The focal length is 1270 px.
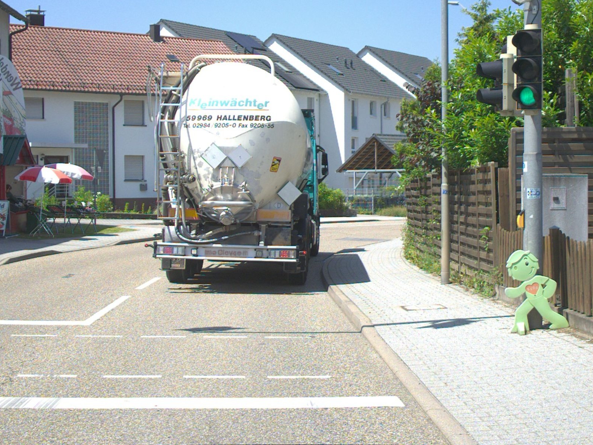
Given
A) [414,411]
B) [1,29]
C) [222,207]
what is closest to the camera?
[414,411]

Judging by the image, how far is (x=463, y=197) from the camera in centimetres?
2114

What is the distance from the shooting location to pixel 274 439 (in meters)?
8.16

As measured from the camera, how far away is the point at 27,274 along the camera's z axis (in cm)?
2398

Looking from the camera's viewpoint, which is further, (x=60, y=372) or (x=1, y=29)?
(x=1, y=29)

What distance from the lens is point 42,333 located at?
14327mm

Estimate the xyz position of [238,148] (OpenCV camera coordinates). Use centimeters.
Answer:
(-91, -115, 1995)

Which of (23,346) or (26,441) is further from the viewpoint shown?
(23,346)

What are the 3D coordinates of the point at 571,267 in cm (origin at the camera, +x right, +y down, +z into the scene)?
(289, 47, 1334)

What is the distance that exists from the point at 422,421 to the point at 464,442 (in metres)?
0.98

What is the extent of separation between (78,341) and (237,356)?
6.79 ft

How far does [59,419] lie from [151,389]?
150 centimetres

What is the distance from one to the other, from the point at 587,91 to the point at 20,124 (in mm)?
27135

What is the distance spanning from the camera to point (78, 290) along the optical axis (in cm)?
2049

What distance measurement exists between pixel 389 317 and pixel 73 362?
4.75 m

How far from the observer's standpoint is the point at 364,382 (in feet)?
35.3

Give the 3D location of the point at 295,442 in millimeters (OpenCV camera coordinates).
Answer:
(-6, 1402, 8168)

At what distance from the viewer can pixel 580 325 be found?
42.2ft

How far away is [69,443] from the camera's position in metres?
8.02

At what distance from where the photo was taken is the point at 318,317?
54.5ft

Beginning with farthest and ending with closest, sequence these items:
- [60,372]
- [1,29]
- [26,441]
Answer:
[1,29] → [60,372] → [26,441]

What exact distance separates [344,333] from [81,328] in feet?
10.2
